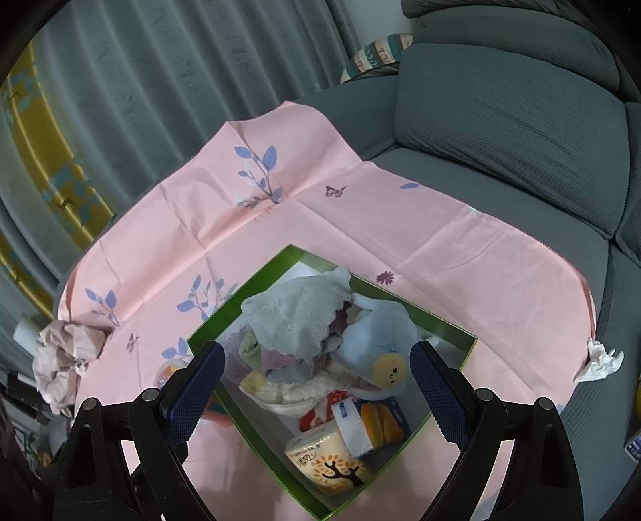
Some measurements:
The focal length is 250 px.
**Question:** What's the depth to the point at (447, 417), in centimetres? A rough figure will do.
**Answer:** Approx. 7 cm.

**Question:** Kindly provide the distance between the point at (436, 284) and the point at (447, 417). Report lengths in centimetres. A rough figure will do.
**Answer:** Approx. 27 cm.

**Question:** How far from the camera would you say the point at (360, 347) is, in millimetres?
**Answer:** Approx. 180 mm.

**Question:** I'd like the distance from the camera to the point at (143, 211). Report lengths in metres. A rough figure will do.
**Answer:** Approx. 0.51 m.

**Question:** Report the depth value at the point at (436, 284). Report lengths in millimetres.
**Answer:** Approx. 310 mm.

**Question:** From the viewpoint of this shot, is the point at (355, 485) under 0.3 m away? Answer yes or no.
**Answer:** Yes.

